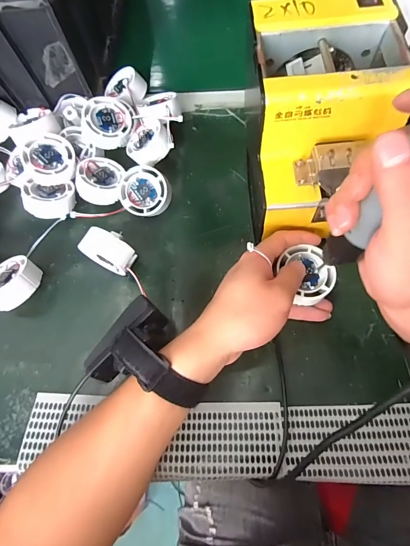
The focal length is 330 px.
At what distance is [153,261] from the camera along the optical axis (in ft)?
1.182

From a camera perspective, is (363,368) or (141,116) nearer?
(363,368)

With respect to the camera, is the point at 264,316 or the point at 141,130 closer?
the point at 264,316

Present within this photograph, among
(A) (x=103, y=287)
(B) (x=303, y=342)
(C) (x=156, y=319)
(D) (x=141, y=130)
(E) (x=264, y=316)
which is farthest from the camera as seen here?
(D) (x=141, y=130)

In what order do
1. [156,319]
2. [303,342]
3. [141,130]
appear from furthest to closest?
[141,130] > [303,342] > [156,319]

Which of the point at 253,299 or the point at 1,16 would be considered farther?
the point at 1,16

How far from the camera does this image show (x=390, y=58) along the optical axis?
0.880 feet

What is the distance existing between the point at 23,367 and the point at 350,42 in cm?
43.1

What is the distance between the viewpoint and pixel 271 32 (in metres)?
0.265

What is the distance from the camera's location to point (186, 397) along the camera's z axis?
10.20 inches

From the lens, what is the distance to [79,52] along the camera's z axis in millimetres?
392

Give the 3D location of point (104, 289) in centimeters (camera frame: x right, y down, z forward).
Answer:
(-10.6, 1.6, 35.6)

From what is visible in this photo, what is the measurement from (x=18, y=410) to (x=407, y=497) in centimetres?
46.9

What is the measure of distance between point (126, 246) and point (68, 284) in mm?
89

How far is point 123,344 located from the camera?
0.837 feet

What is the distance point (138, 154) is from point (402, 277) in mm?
317

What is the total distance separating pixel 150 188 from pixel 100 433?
0.236m

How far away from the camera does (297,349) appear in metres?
0.311

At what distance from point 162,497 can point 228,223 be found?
0.879 m

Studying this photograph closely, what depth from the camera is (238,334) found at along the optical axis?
0.247 metres

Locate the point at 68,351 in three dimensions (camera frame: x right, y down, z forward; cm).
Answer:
(-13.5, 7.7, 33.8)

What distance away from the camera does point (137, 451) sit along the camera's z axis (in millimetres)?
241

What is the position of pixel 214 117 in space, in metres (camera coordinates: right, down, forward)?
(0.013, -0.205, 0.414)
